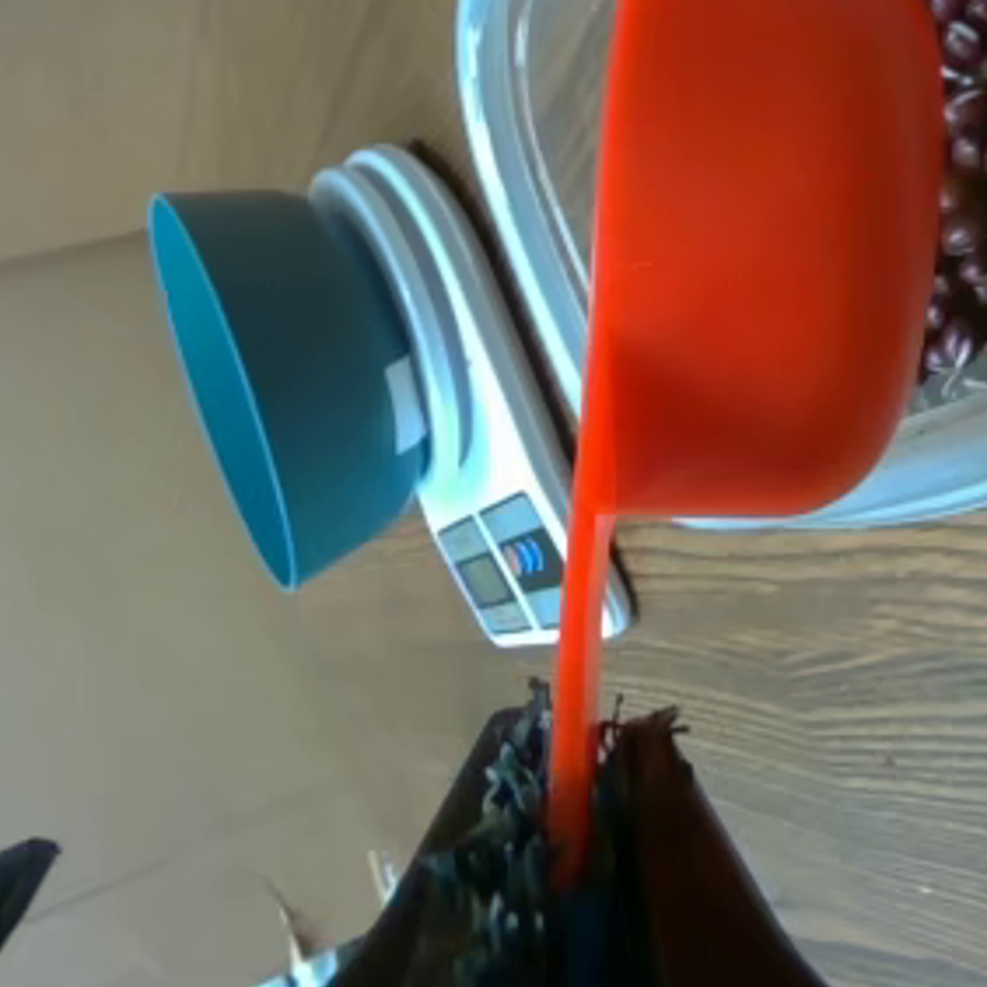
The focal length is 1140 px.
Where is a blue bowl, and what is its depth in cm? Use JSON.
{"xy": [278, 302], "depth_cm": 39.5}
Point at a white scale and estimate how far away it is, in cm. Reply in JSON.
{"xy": [495, 481], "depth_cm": 44.6}
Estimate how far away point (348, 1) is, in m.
0.498
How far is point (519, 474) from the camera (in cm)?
42.2
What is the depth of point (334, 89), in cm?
55.8
